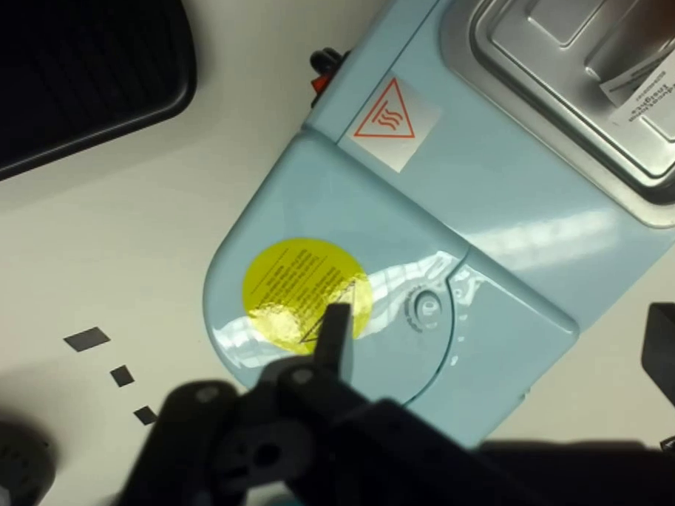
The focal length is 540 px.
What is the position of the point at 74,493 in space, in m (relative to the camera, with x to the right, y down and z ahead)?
(-0.279, 0.257, 0.612)

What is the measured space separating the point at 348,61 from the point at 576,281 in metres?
0.15

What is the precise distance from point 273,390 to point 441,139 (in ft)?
0.52

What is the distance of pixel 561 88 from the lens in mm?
236

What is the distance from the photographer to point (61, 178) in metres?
0.48

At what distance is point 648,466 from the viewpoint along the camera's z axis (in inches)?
3.42

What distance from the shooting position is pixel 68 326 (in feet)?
1.74

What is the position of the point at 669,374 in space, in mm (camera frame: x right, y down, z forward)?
(89, 32, 137)

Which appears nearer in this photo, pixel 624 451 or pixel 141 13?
pixel 624 451

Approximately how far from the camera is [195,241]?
19.25 inches

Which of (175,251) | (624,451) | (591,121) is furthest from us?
(175,251)

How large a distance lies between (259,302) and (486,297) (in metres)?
0.11

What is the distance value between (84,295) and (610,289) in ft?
1.46

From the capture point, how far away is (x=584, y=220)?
0.25 meters

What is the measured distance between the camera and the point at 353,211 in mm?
251

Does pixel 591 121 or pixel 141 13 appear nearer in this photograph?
pixel 591 121

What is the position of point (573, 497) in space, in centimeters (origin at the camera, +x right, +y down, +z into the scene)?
(3.7, 3.8, 8.2)

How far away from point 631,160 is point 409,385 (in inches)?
6.17

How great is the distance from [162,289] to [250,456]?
419 mm

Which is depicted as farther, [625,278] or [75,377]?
[75,377]

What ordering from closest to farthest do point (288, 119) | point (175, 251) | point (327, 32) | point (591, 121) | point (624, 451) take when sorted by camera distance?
1. point (624, 451)
2. point (591, 121)
3. point (327, 32)
4. point (288, 119)
5. point (175, 251)

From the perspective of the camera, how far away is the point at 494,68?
0.762 ft

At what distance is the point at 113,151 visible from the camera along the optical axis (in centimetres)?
46.4
